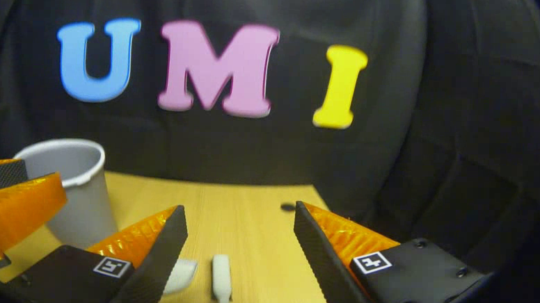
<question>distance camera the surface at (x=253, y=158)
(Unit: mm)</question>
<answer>I'd say 549 millimeters.</answer>
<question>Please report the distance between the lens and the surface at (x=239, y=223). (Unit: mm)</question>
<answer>Looks like 458 millimeters.</answer>
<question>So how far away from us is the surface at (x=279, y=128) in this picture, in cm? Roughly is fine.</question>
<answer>Estimated at 52 centimeters.</answer>
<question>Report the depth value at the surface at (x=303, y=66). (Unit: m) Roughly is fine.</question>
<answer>I'd say 0.45 meters.</answer>
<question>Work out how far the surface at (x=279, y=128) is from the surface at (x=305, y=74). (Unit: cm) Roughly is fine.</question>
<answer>About 15 centimeters apart.</answer>
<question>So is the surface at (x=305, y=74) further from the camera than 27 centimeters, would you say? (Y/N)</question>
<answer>Y.</answer>
